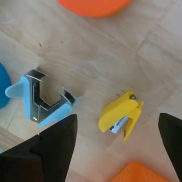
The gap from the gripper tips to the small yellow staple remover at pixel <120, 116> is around 0.026 metres.
